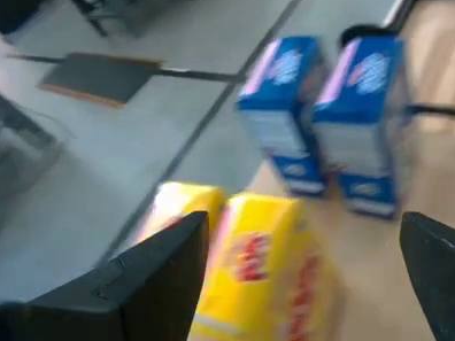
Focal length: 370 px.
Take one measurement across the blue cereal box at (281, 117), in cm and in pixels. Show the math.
Physical span ≈ 10.6 cm
Edge pixels: (280, 173), (284, 38)
Span in the image = √((284 − 280)² + (173 − 38)²) = 135 px
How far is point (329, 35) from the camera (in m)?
2.288
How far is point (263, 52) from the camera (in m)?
2.444
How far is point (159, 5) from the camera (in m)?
3.622
